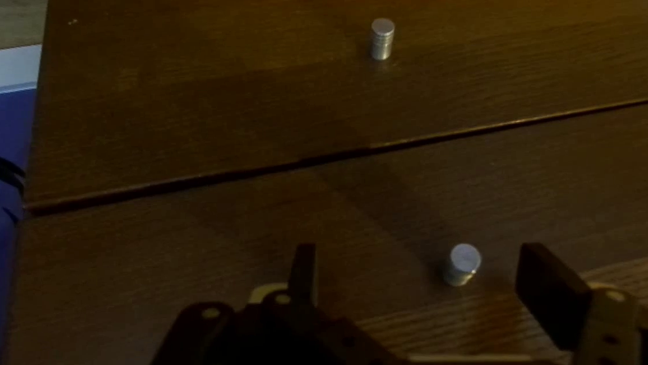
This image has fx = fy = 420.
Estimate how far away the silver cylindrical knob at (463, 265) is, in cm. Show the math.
Actual size: about 1.1 cm
Endpoints: (448, 258), (476, 272)
Size in the image = sqrt((476 - 448)^2 + (272 - 258)^2) = 31 px
Distance from the camera = focal length * actual size / size in the image = 420 * 1.1 / 31 = 14.9 cm
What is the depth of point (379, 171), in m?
0.186
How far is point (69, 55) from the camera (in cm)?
21.5
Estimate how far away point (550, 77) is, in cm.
20.9
